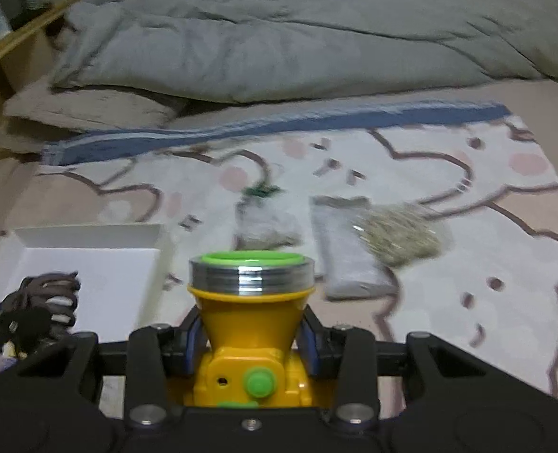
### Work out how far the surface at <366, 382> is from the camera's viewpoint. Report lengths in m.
Roughly 0.066 m from the viewpoint.

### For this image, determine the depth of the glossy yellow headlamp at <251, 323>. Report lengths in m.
Close to 0.104 m.

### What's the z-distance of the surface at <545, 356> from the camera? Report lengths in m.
The surface at <545, 356> sits about 0.279 m away.

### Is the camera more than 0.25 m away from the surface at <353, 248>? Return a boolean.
True

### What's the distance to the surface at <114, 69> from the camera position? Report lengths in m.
I'd estimate 0.635 m.

